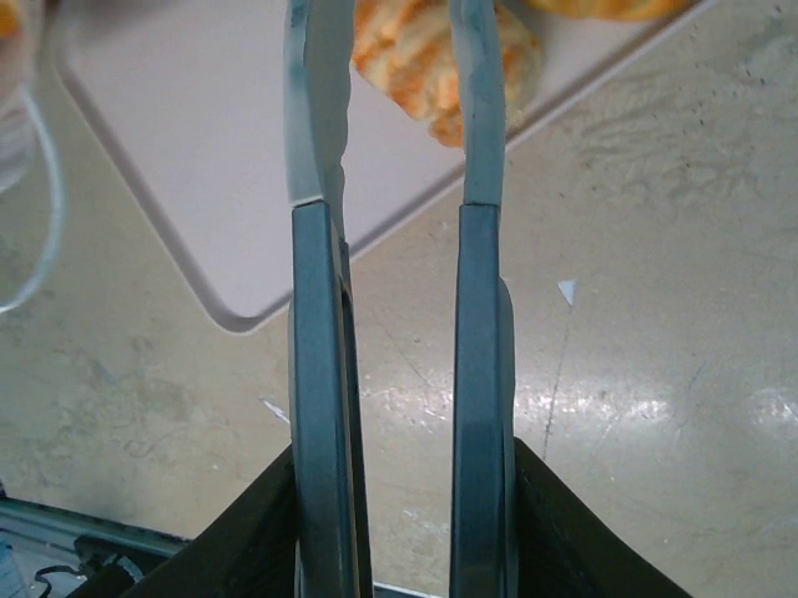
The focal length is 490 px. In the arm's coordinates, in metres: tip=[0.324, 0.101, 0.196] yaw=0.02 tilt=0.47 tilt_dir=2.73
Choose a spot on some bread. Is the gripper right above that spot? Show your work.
Bread: pixel (403, 55)
Spot straight below the gripper: (406, 462)
Gap right in the image: about -0.067 m
Gap up in the image: about 0.100 m
Image right, in the arm's axes = (cos(yaw), sin(yaw)) = (cos(0.02), sin(0.02)) = (1.000, 0.020)
Image up, in the arm's axes = (-sin(yaw), cos(yaw)) = (-0.020, 1.000)
Move = gap right * image right + gap up * image up = -0.067 * (1.000, 0.020) + 0.100 * (-0.020, 1.000) = (-0.069, 0.099) m
Target = tip + move = (0.324, 0.101) + (-0.069, 0.099) = (0.255, 0.200) m
Distance to move = sqrt((-0.069)^2 + 0.099^2) = 0.121 m
Lined up (within 0.02 m)? 0.121 >= 0.02, so no
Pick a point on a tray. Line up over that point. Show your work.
Tray: pixel (172, 80)
Spot straight below the gripper: (406, 462)
Gap right in the image: about -0.259 m
Gap up in the image: about 0.107 m
Image right, in the arm's axes = (cos(yaw), sin(yaw)) = (cos(0.02), sin(0.02)) = (1.000, 0.020)
Image up, in the arm's axes = (-sin(yaw), cos(yaw)) = (-0.020, 1.000)
Move = gap right * image right + gap up * image up = -0.259 * (1.000, 0.020) + 0.107 * (-0.020, 1.000) = (-0.261, 0.102) m
Target = tip + move = (0.324, 0.101) + (-0.261, 0.102) = (0.063, 0.203) m
Distance to move = sqrt((-0.261)^2 + 0.102^2) = 0.280 m
Lined up to begin with (within 0.02 m)? 0.280 >= 0.02, so no
